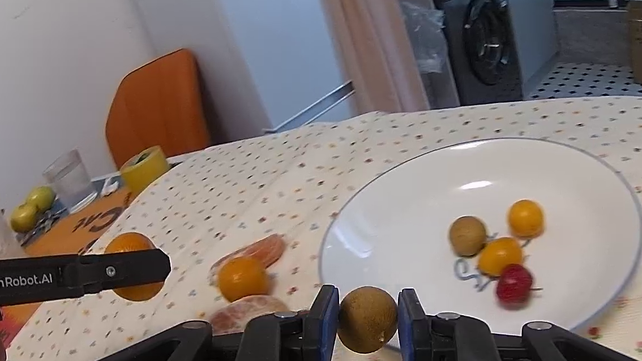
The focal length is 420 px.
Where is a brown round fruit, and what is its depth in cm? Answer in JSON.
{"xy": [366, 323], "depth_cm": 12.5}
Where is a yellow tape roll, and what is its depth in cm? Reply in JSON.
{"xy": [146, 165], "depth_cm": 57.8}
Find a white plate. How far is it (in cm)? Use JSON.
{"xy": [388, 236], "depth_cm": 30.7}
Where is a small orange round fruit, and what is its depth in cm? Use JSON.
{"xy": [240, 277], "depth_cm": 29.6}
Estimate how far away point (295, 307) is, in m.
0.292
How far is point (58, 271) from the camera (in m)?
0.140
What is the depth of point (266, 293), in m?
0.308
